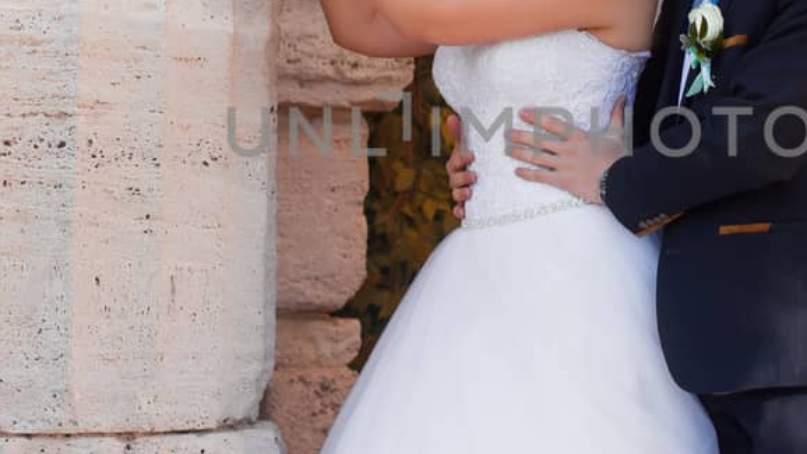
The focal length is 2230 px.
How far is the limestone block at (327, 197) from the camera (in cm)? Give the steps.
Opposite edges: (326, 108), (326, 313)
True size ≈ 39.2 cm
Size in the image = 313 − 108 = 205 px
Distance from the camera = focal length × true size ÷ size in the image = 2230 × 39.2 ÷ 205 = 426.4 cm
